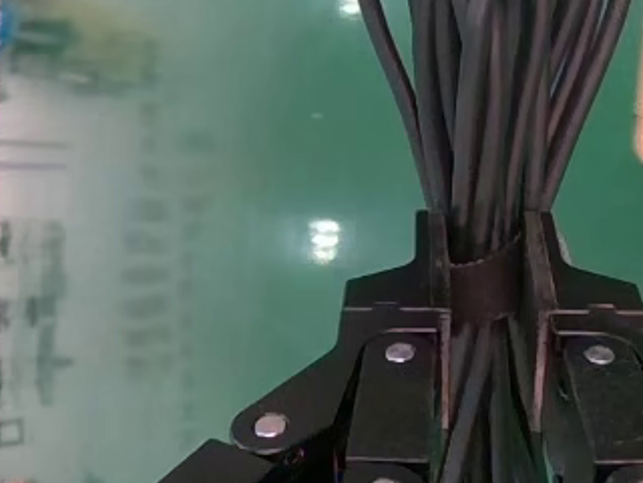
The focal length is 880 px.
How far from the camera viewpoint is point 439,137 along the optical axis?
0.524 feet

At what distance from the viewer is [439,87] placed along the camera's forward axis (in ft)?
0.519

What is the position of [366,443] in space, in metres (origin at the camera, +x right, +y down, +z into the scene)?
(0.006, 0.024, 0.105)

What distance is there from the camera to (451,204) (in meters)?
0.158

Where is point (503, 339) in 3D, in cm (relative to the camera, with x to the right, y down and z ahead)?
(3.3, 1.8, 15.7)

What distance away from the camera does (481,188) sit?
154mm

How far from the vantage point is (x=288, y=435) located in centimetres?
11.0

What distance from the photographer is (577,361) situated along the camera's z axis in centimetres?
11.8

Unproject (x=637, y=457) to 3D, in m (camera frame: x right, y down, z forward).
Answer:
(0.037, 0.025, 0.098)

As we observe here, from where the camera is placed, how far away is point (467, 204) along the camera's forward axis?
156 mm

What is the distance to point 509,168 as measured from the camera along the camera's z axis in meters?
0.153

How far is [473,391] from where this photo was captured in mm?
155
